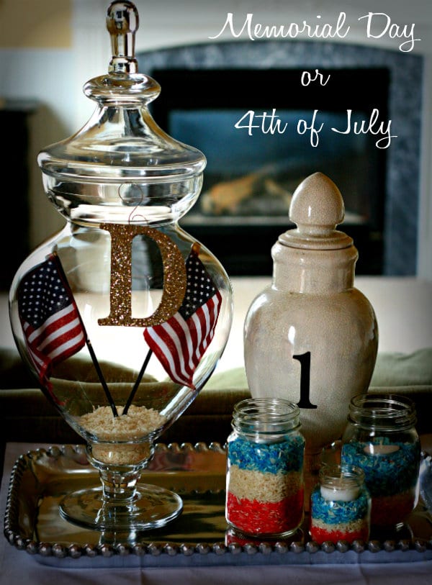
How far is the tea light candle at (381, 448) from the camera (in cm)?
151.0
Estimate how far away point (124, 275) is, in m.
1.515
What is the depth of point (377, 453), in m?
1.514
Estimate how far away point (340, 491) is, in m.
1.446
